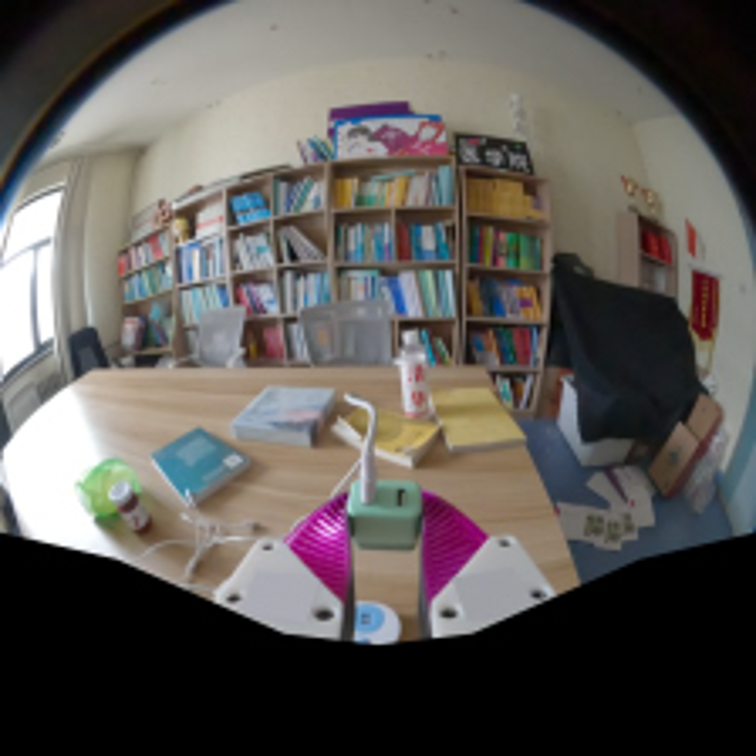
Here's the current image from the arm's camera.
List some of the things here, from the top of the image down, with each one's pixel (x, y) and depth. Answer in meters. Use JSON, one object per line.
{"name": "wooden bookshelf", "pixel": [538, 221], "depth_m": 1.513}
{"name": "wooden bookshelf", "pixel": [447, 329], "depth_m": 1.926}
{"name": "gray mesh chair", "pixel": [345, 332], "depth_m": 1.480}
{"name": "gray mesh chair", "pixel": [217, 342], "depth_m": 1.932}
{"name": "white plastic bottle", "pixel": [413, 366], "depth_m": 0.628}
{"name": "light blue book", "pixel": [281, 413], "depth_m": 0.669}
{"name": "yellow book", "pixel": [470, 420], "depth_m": 0.656}
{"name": "yellow book", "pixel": [399, 440], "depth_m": 0.591}
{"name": "cardboard box", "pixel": [615, 450], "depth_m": 1.267}
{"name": "teal book", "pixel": [197, 464], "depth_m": 0.521}
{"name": "white cable", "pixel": [207, 534], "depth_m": 0.374}

